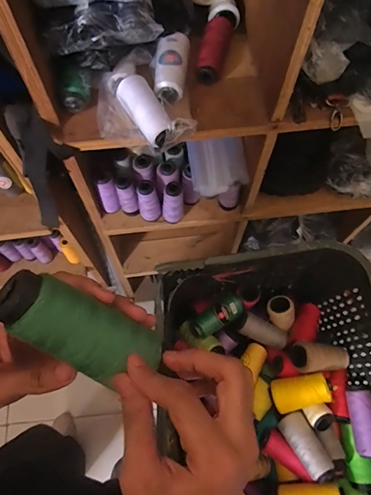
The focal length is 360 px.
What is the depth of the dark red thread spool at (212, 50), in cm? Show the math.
Endpoints: (223, 16), (203, 84)
True size: about 11.5 cm
Size in the image = sqrt((223 - 203)^2 + (84 - 16)^2) = 71 px
Distance from the camera = focal length * true size / size in the image = 360 * 11.5 / 71 = 58.3 cm
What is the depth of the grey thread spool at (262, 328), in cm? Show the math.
Endpoints: (240, 319), (286, 344)
True size: about 10.8 cm
Size in the image = sqrt((286 - 240)^2 + (344 - 319)^2) = 52 px
Distance from the camera = focal length * true size / size in the image = 360 * 10.8 / 52 = 74.8 cm
